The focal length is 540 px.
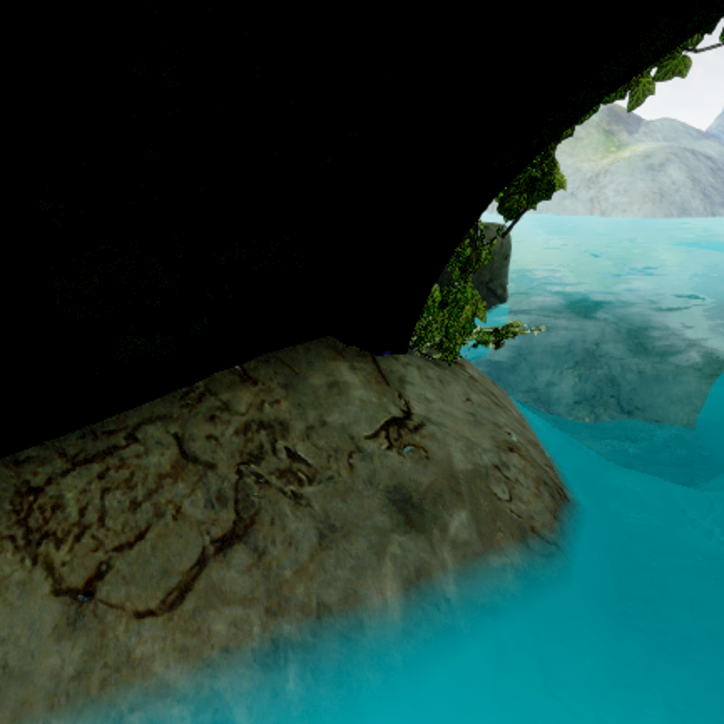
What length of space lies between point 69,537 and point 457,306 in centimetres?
328

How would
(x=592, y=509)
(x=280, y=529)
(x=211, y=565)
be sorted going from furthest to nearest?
(x=592, y=509) > (x=280, y=529) > (x=211, y=565)

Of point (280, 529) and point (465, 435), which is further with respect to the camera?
point (465, 435)

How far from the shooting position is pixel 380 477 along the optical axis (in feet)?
12.0

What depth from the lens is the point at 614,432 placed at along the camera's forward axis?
1046 cm

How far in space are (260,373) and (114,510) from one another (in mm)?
1343

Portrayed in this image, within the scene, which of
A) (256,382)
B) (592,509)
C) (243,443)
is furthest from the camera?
(592,509)

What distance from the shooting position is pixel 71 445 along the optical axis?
10.5ft

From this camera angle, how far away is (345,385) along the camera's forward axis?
4067 millimetres

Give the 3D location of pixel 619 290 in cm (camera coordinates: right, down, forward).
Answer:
(1302, -379, 2867)

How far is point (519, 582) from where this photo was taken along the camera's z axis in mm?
3584

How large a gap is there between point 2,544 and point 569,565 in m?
3.45

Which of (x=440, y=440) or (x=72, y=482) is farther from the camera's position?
(x=440, y=440)

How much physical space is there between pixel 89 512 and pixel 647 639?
353 cm

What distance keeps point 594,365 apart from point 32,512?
87.4 feet

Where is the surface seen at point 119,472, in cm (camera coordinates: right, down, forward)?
(-149, 67, 319)

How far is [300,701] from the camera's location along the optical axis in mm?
2762

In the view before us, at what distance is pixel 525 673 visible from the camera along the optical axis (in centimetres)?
326

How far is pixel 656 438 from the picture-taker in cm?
992

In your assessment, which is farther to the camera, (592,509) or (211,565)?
(592,509)

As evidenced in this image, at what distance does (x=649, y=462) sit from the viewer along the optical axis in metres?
8.85

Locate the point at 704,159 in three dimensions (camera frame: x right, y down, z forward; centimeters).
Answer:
(2220, -1338, 3643)

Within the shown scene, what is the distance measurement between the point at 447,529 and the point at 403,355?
1572 millimetres
